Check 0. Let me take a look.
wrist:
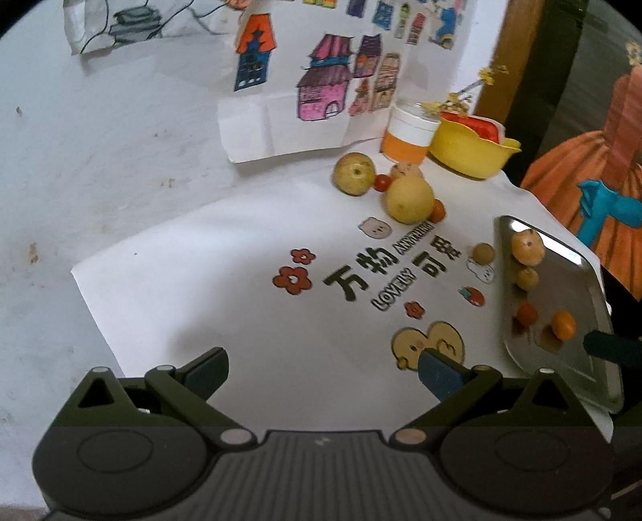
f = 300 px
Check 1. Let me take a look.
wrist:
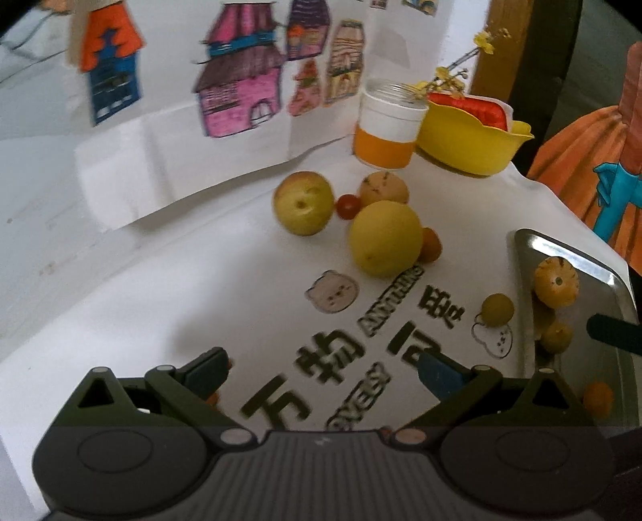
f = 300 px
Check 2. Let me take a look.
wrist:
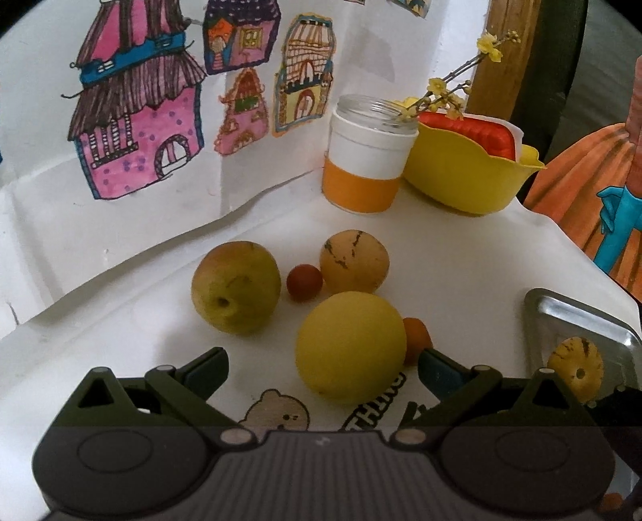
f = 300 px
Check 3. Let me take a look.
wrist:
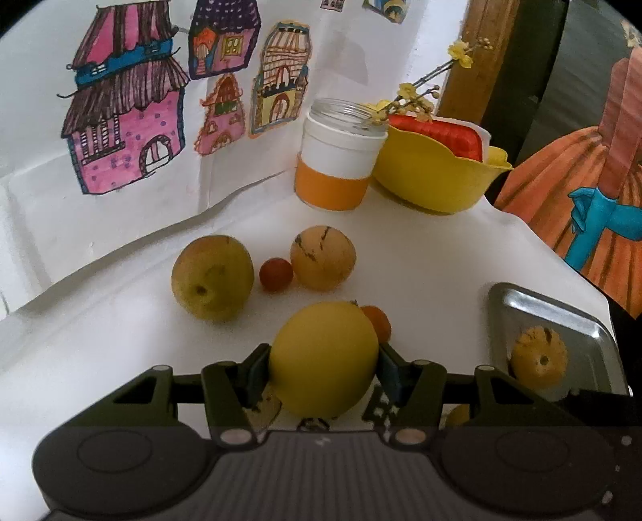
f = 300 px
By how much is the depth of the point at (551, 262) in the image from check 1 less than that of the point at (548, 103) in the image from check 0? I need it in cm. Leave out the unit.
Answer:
32.1
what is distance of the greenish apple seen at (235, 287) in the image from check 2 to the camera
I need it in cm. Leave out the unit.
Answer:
14.5
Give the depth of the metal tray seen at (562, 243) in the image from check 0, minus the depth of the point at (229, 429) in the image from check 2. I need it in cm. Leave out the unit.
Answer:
31.6
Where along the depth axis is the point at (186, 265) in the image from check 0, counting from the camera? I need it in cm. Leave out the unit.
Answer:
22.9
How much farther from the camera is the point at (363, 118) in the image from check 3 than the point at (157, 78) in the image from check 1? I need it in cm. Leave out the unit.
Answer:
12.4
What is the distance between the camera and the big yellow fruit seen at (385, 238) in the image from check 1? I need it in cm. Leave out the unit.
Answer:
20.2
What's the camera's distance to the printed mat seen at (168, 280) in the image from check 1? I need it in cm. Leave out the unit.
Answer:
20.2
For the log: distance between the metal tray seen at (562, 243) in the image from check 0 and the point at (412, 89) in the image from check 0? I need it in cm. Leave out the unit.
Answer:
37.5
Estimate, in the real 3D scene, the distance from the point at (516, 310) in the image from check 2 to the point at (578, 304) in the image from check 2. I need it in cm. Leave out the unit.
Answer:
8.8
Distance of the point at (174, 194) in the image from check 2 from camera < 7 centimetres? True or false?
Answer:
false
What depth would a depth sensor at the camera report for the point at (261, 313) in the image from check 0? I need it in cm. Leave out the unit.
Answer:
21.5
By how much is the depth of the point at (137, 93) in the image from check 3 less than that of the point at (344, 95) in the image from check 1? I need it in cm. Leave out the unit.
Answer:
17.7
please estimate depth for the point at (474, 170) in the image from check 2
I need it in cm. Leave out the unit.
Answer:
26.3
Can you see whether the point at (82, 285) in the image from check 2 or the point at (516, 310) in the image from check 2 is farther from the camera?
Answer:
point at (516, 310) in the image from check 2
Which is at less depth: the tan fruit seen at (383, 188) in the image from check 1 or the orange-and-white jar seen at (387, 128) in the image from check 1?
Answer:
tan fruit
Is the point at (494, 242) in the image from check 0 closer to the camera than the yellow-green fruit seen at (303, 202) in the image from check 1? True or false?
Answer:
false
